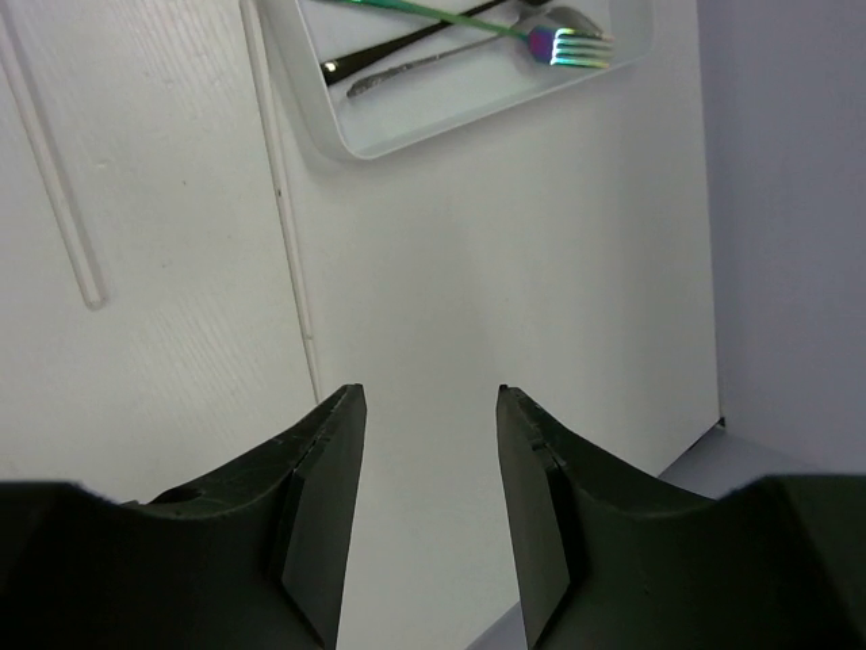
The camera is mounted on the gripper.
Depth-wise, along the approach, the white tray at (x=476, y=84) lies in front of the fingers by 26.1 cm.
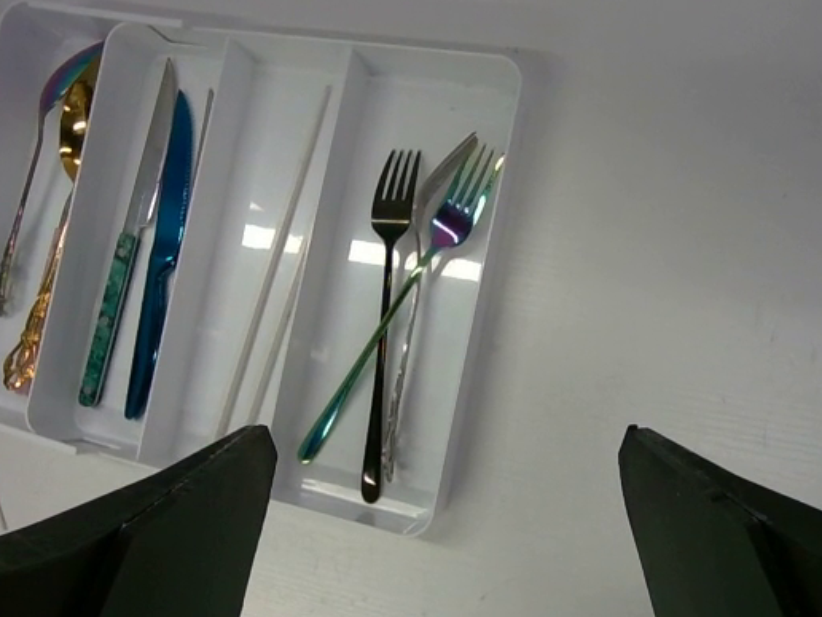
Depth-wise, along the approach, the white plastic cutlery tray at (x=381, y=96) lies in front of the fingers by 28.6 cm.
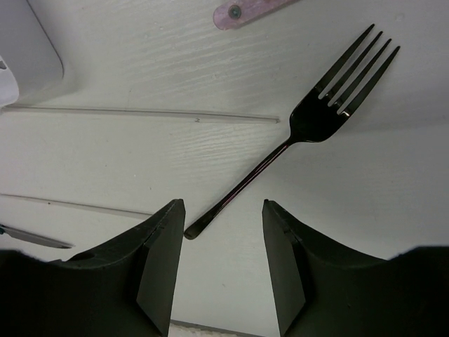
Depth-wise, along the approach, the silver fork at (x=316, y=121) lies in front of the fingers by 2.6 cm.
